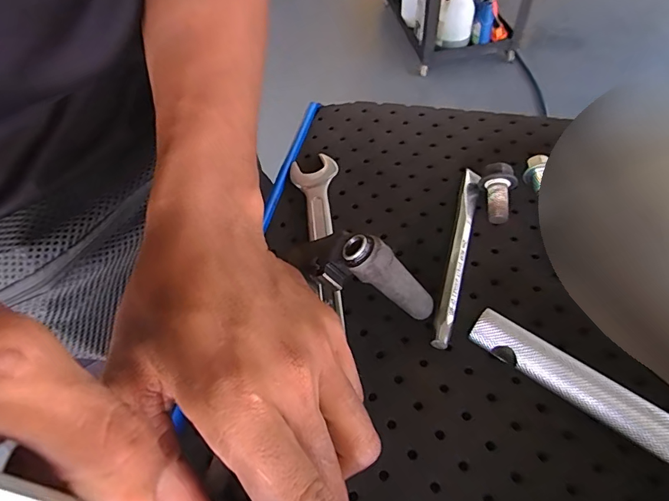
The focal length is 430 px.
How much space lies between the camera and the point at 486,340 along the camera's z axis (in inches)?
8.62

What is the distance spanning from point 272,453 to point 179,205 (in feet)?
0.382

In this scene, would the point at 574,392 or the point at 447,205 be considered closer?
the point at 574,392

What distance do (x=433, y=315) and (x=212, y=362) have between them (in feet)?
0.418

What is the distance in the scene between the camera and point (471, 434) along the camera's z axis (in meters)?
0.205

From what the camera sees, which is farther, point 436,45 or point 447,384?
point 436,45

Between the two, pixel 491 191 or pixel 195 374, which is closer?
pixel 195 374

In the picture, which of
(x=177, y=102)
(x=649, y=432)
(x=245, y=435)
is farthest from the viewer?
(x=177, y=102)

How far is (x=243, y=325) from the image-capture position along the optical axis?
0.540 ft

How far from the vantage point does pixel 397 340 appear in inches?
9.30

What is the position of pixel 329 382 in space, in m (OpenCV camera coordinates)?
(-0.002, 0.054, 0.177)

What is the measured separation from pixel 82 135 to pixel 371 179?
0.192 m

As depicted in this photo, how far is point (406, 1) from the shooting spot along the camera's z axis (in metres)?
2.074

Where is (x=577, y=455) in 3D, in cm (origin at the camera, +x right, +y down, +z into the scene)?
(11.0, 9.3, 19.6)

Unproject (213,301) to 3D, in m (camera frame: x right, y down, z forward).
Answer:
(-0.047, 0.020, 0.169)

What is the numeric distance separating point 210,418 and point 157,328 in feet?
0.141

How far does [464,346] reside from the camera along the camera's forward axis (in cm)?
22.8

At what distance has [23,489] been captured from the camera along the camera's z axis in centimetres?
9.7

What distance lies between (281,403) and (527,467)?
0.391 ft

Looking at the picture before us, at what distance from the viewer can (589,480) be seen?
0.191 meters

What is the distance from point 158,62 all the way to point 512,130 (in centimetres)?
24.9

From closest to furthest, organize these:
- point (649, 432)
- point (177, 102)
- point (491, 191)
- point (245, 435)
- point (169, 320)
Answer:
point (245, 435) → point (169, 320) → point (649, 432) → point (177, 102) → point (491, 191)

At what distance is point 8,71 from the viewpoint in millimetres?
202
